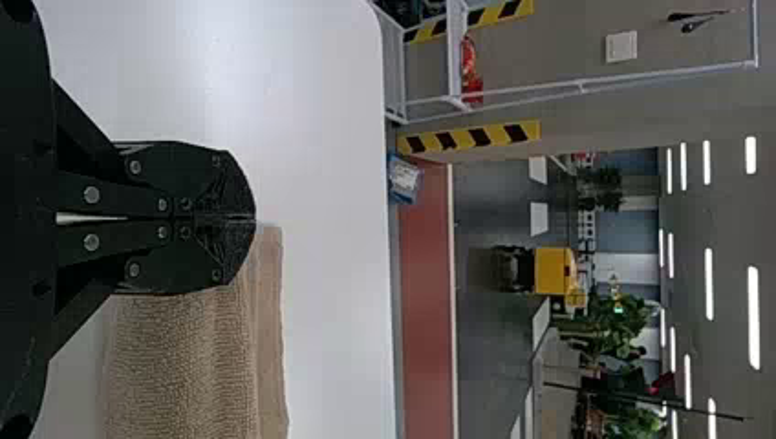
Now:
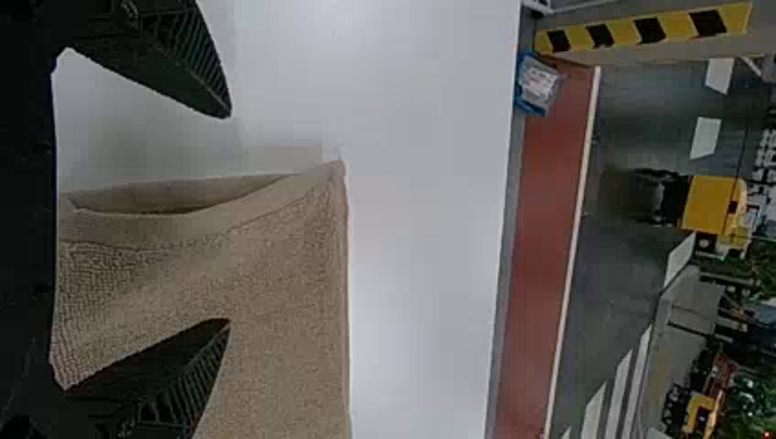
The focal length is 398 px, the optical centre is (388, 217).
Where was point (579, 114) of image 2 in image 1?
[440, 202]
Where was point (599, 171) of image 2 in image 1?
[464, 250]
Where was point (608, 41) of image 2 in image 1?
[452, 144]
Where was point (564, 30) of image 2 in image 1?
[419, 136]
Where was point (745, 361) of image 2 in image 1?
[608, 409]
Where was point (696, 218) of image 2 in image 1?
[545, 284]
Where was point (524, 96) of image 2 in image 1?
[394, 188]
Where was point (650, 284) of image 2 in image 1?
[522, 348]
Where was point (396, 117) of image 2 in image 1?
[312, 190]
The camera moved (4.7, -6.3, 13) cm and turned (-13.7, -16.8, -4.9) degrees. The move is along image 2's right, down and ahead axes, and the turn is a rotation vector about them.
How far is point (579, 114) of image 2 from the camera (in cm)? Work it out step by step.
Match in image 1: (440, 202)
Lens distortion: small
Without the rotation = (440, 202) rotated by (13.7, 16.8, 4.9) degrees = (578, 108)
Disparity in y = 108 - 114 = -6 px, too small to triangulate
Estimated depth ~ 253.9 cm
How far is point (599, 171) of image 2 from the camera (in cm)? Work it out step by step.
Match in image 1: (464, 250)
Lens distortion: small
Without the rotation = (464, 250) rotated by (13.7, 16.8, 4.9) degrees = (598, 165)
Disparity in y = 165 - 171 = -6 px, too small to triangulate
Estimated depth ~ 299.1 cm
